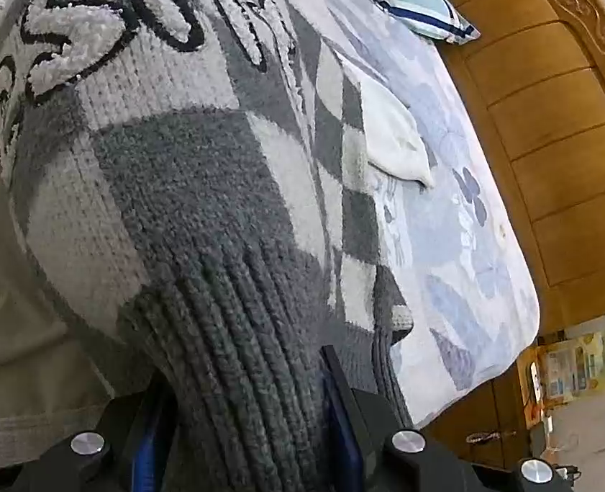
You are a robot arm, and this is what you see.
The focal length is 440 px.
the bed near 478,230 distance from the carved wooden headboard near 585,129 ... 50.1 centimetres.
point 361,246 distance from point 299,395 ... 18.3 centimetres.
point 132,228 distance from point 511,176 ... 119.8 centimetres.
